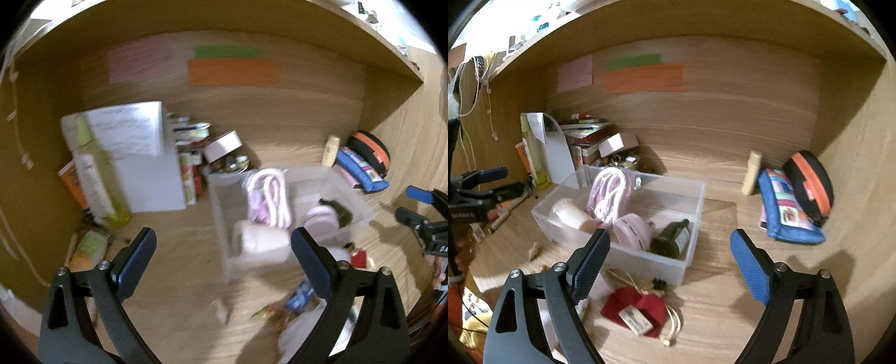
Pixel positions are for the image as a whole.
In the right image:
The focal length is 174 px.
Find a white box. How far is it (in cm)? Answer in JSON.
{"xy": [616, 144], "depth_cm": 36.8}
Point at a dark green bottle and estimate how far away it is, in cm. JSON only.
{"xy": [672, 240], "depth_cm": 22.4}
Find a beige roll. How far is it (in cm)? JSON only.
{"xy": [568, 214], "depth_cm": 23.7}
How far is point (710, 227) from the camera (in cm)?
30.1
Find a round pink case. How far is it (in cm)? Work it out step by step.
Location: (634, 230)
Edge pixels: (614, 222), (651, 240)
Size in pixels = √((651 - 614)² + (240 - 222)²) = 41 px
Real size ≈ 5.1 cm
Distance = focal length · real size / size in pixels = 174 · 5.1 / 41 = 21.6 cm
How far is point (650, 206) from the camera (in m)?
0.35
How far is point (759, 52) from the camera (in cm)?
23.6
